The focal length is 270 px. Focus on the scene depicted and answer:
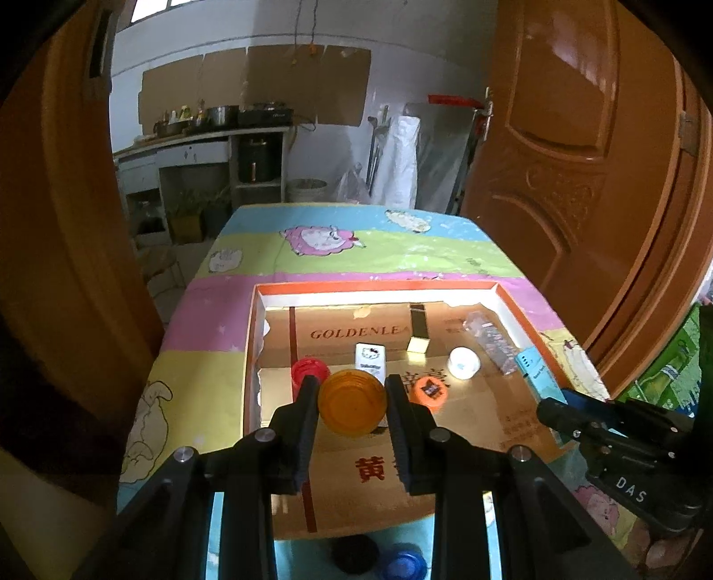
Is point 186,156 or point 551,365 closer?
point 551,365

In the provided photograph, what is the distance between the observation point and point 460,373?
0.23 m

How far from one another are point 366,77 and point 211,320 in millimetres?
2109

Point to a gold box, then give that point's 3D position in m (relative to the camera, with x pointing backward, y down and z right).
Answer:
[419, 331], at (-0.255, 0.019, 0.063)

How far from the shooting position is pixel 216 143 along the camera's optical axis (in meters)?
1.20

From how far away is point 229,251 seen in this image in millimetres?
374

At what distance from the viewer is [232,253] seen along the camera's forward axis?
371 millimetres

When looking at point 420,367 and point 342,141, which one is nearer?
point 420,367

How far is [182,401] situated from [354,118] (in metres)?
2.13

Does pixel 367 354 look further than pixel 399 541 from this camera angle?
Yes

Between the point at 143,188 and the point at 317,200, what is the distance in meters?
1.20

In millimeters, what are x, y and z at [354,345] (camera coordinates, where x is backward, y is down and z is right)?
(-259, 31, 1)

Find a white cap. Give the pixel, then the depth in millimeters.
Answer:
(464,362), 238 millimeters

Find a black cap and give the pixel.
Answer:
(357, 553)

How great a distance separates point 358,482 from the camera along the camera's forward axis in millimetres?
167

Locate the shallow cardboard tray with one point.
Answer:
[513,300]

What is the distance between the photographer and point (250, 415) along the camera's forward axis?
0.18 meters

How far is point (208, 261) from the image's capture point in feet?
1.15

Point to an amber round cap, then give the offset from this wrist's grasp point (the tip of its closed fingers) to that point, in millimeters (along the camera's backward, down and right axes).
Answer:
(353, 407), offset (17, 6, 0)

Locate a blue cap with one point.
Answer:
(403, 563)

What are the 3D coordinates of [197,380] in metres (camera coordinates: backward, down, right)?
(-0.208, 0.061, -0.137)

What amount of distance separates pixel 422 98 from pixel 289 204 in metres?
1.91

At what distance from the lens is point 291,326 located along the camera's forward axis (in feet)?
0.89
